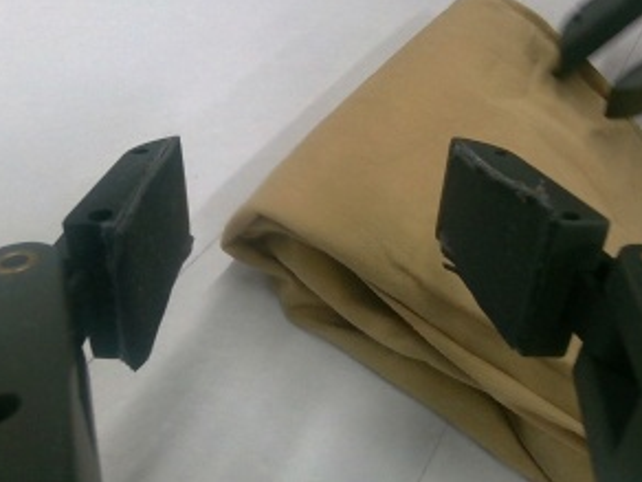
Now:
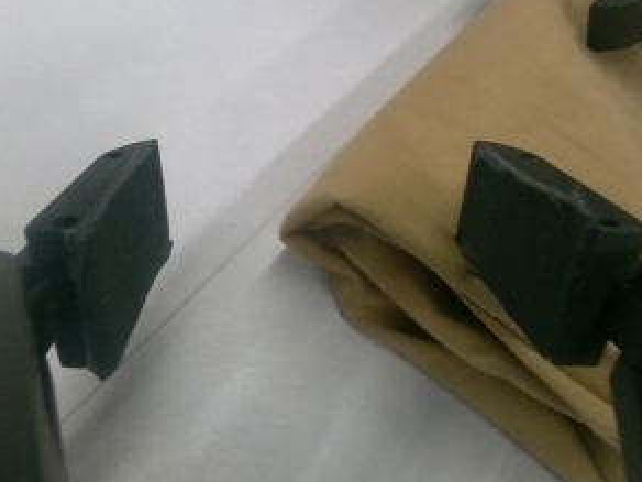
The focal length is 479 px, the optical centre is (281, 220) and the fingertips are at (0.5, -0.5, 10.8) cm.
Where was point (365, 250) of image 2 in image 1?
[293, 255]
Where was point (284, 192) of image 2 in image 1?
[230, 209]
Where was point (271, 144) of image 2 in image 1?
[222, 169]
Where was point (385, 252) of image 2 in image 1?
[308, 255]
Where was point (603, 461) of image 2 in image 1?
[524, 434]
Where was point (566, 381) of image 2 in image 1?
[475, 361]
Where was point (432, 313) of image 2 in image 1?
[357, 305]
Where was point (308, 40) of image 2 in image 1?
[258, 77]
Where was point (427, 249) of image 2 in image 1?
[344, 251]
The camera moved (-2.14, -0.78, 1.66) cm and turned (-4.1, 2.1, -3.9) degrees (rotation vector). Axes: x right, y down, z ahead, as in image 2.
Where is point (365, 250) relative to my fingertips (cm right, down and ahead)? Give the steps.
In image 1: (293, 255)
Lens distortion: small
With the camera's turn undone = (293, 255) rotated by (4.1, -2.1, 3.9) degrees = (274, 221)
Disparity in x = 274 - 365 = -91 px
Pixels from centre = 274 - 281 = -7 px
Depth = (focal length * move right - pixels from centre * move ahead) / disparity = (479 * (-2.14) - (-7) * 1.66) / (-91) = (-1025.06 - (-11.62)) / (-91) = -1013.44 / (-91) = 11.1 cm
Right of the camera = (x - centre x) * depth / focal length = (365 - 281) * 11.1 / 479 = 1.9 cm
Down from the camera = (y - centre y) * depth / focal length = (250 - 220) * 11.1 / 479 = 0.7 cm
From the fingertips = (right, down, depth) - fingertips = (1.9, 0.7, 11.1) - (0.5, -0.5, 10.8) = (1.4, 1.2, 0.3) cm
Between the fingers? maybe
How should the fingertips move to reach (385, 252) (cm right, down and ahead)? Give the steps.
In image 1: (308, 255)
Lens distortion: small
With the camera's turn undone = (308, 255) rotated by (4.1, -2.1, 3.9) degrees = (289, 222)
Disparity in x = 289 - 385 = -96 px
Pixels from centre = 289 - 281 = 8 px
Depth = (focal length * move right - pixels from centre * move ahead) / disparity = (479 * (-2.14) - 8 * 1.66) / (-96) = (-1025.06 - 13.28) / (-96) = -1038.34 / (-96) = 10.8 cm
Right of the camera = (x - centre x) * depth / focal length = (385 - 281) * 10.8 / 479 = 2.3 cm
Down from the camera = (y - centre y) * depth / focal length = (252 - 220) * 10.8 / 479 = 0.7 cm
From the fingertips = (right, down, depth) - fingertips = (2.3, 0.7, 10.8) - (0.5, -0.5, 10.8) = (1.8, 1.2, 0.0) cm
Between the fingers? maybe
